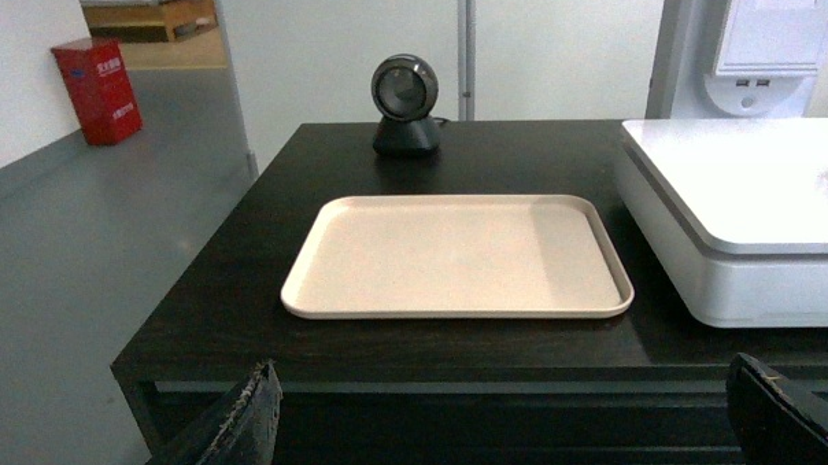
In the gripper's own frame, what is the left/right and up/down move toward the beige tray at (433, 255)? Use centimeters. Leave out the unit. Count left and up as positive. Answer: (+2.5, -20.9)
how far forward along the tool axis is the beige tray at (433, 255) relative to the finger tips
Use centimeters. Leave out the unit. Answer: 39.5
